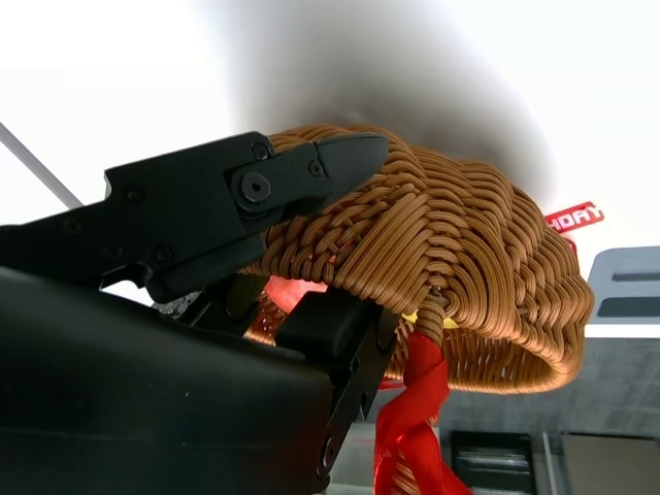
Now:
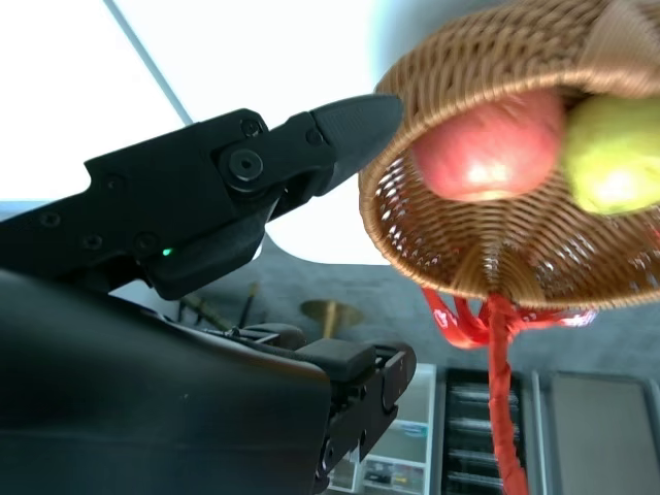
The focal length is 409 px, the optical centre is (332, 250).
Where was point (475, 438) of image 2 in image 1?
out of view
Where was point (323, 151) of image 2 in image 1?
on the gripper
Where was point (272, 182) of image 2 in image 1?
on the gripper
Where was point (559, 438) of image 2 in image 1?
out of view
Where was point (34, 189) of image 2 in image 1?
out of view
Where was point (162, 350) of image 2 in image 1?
on the gripper
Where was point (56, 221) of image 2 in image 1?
on the gripper
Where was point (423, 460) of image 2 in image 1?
out of view
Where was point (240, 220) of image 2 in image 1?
on the gripper
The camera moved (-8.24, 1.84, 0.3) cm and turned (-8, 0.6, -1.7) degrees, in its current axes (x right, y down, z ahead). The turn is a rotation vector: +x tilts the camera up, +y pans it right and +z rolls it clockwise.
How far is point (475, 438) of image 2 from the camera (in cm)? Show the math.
Same point in image 1: out of view, so can't triangulate
Estimated depth ≈ 307.4 cm
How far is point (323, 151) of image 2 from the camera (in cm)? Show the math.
Same point in image 1: it moves with the camera, so can't triangulate
Estimated depth ≈ 8.7 cm
